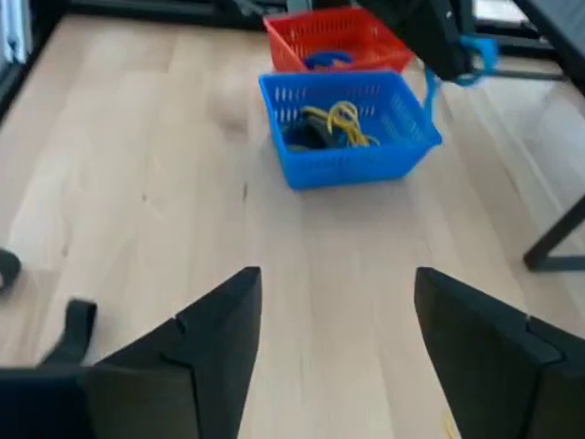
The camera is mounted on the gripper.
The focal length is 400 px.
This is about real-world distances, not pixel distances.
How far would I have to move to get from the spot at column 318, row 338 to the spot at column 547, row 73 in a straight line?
About 0.548 m.
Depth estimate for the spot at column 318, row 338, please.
About 0.293 m.
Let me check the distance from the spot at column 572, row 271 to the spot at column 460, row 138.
About 0.185 m.
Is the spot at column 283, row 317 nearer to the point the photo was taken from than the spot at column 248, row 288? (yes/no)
No.
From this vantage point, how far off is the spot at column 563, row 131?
About 0.490 m.
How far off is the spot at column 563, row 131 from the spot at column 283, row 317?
About 0.444 m.
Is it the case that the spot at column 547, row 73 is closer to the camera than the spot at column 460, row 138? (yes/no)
No.
